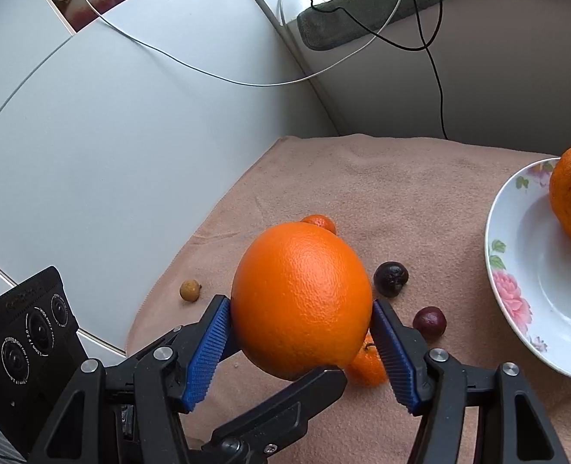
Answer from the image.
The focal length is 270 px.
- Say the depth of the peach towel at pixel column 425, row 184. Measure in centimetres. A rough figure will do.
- The camera is 24 centimetres from the peach towel at pixel column 425, row 184.
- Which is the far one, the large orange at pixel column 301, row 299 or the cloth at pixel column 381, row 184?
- The cloth is deeper.
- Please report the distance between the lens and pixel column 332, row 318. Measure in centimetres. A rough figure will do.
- Roughly 9 centimetres.
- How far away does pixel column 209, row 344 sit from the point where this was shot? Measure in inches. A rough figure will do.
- Roughly 3 inches.
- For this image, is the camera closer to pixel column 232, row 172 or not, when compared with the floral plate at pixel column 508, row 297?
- Nope.
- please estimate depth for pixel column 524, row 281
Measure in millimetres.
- Roughly 120 millimetres from the viewpoint.
